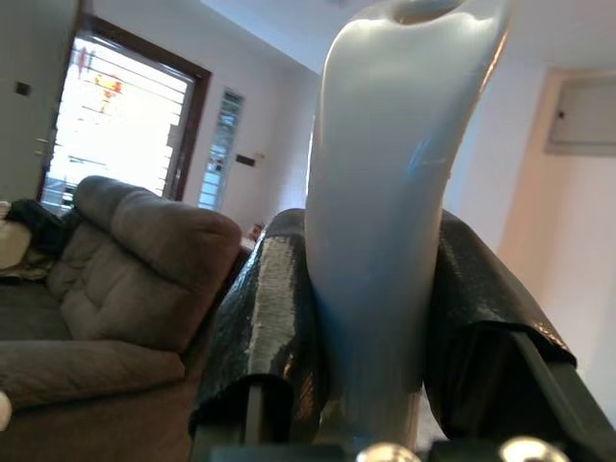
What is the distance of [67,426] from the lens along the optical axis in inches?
33.11

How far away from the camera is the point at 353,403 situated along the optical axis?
70 mm

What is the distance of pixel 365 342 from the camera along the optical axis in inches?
2.51

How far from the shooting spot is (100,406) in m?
0.87

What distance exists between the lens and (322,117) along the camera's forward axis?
0.209 feet

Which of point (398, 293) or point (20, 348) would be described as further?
point (20, 348)

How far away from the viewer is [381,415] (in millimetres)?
70

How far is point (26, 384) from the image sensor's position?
825mm

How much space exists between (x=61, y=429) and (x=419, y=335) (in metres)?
1.04

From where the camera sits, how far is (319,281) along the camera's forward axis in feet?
0.20

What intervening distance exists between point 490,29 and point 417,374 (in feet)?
0.19

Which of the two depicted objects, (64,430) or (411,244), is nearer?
(411,244)

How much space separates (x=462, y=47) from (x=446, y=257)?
0.109 feet

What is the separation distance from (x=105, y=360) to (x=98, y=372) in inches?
1.97

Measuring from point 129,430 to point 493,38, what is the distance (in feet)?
3.58

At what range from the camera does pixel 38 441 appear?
2.678ft

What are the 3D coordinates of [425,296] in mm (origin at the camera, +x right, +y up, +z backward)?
(19, -11, -62)

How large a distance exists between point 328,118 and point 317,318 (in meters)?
0.03

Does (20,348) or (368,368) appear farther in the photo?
(20,348)

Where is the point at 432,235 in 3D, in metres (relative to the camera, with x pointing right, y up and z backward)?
(0.019, -0.002, -0.059)

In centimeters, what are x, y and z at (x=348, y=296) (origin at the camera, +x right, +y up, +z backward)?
(0.6, -1.1, -6.1)
